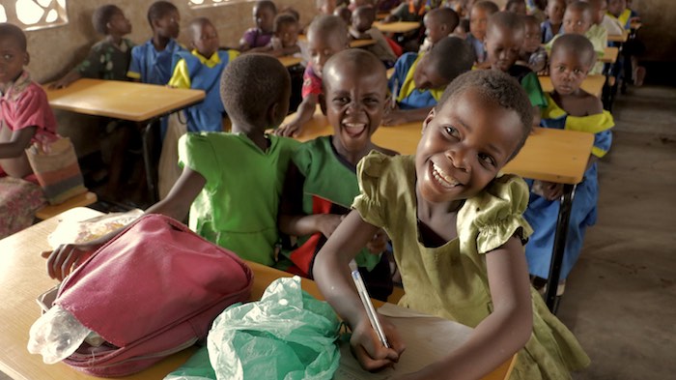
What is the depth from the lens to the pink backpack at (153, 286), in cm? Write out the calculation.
Edge pixels: (63, 362), (220, 247)
Real size parallel to the image plane ≈ 31.1 cm
Apparent size = √((220 - 63)² + (362 - 247)²) = 195 px
Focal length ≈ 540 px
Depth = focal length · real size / apparent size = 540 · 31.1 / 195 = 86.1 cm
